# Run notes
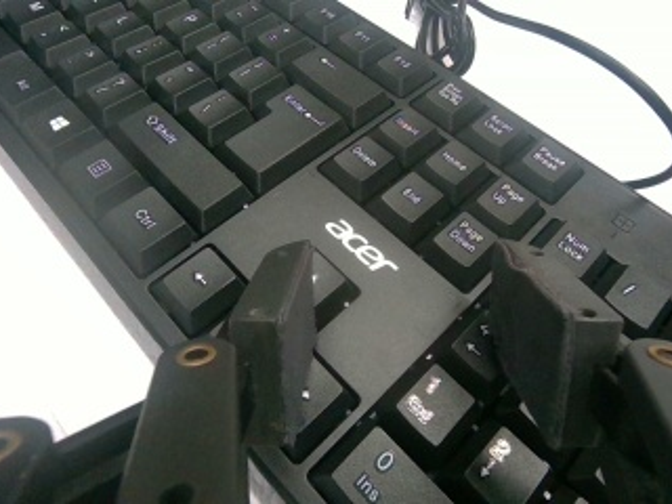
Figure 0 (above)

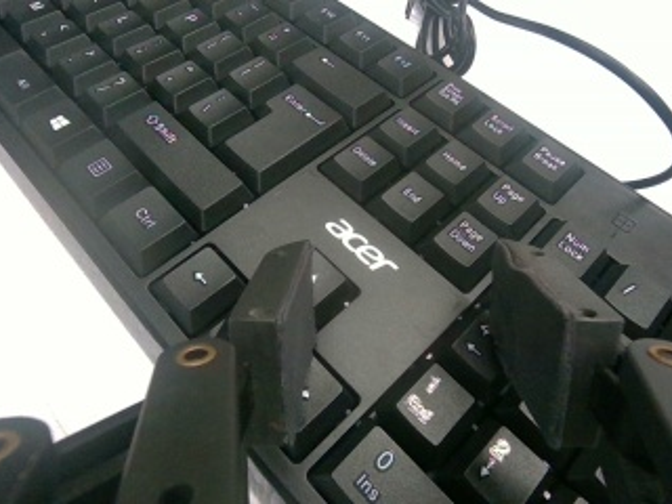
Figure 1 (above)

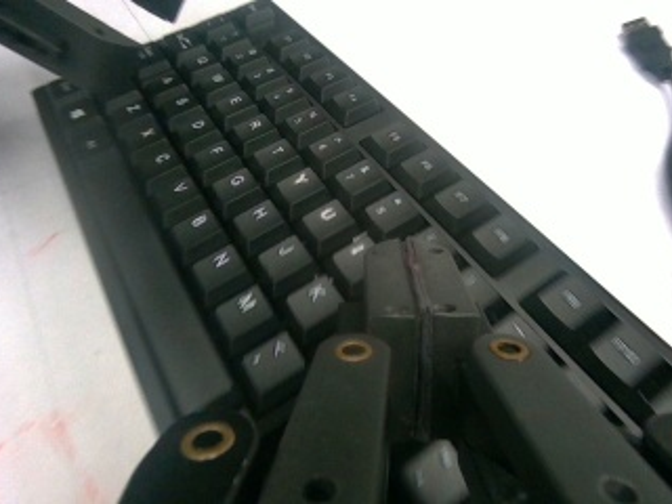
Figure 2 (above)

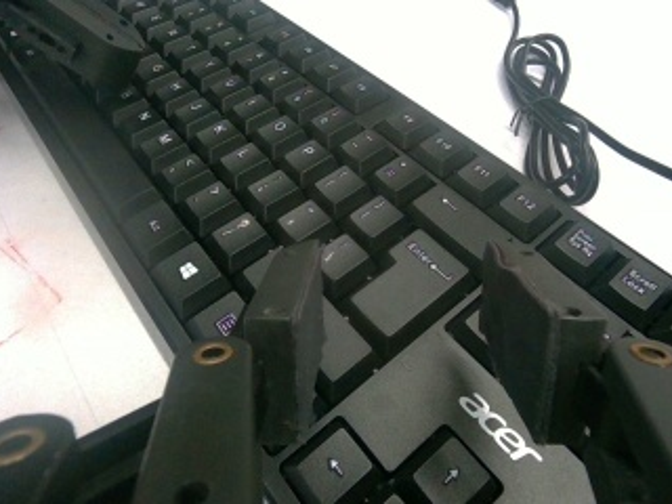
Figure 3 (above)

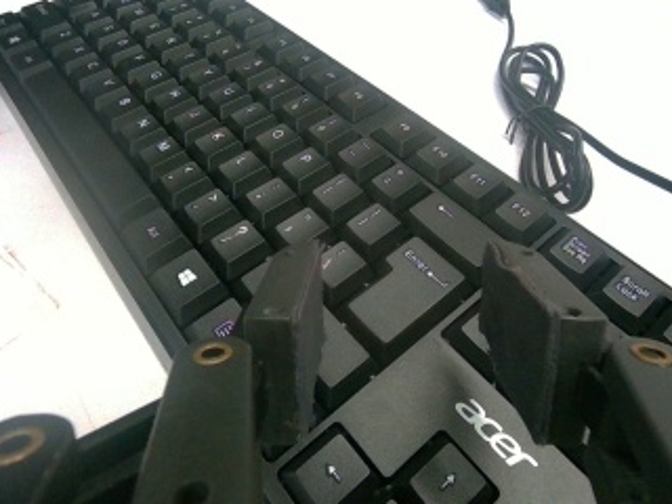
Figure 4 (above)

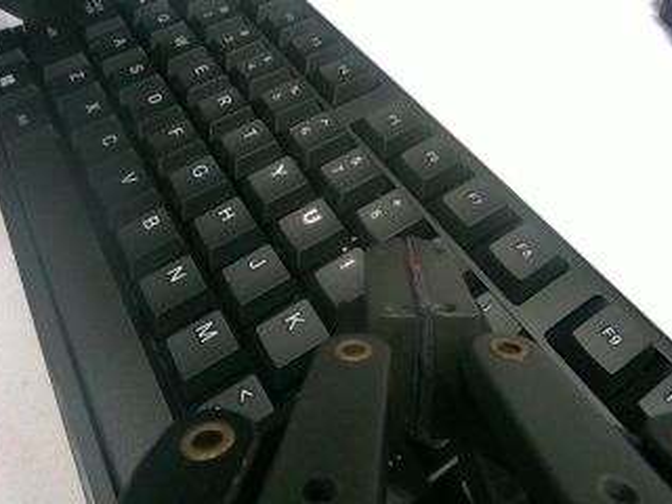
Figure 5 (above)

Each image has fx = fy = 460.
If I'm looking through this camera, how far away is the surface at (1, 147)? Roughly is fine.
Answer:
Around 0.15 meters.
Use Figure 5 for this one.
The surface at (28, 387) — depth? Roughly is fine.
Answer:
It's 0.13 meters away.
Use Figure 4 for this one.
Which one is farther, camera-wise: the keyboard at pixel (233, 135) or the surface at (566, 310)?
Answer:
The more distant is the keyboard at pixel (233, 135).
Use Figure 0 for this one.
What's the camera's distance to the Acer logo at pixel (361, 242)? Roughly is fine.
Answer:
0.12 meters or so.
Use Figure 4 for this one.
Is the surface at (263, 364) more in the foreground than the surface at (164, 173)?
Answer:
yes
